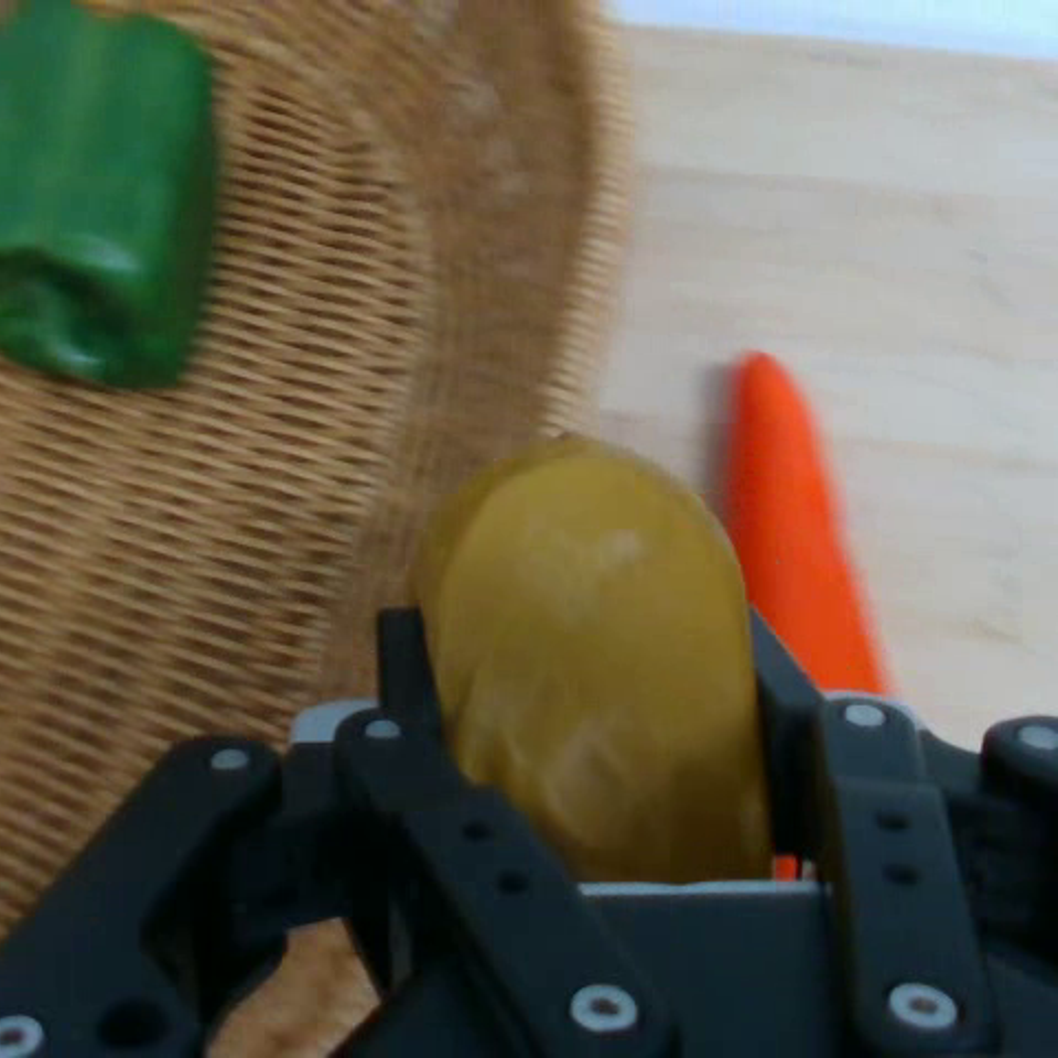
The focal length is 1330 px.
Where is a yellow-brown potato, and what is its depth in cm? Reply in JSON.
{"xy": [594, 662], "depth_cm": 15.5}
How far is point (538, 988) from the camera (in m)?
0.097
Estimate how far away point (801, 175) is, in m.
0.365
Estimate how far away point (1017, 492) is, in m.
0.329
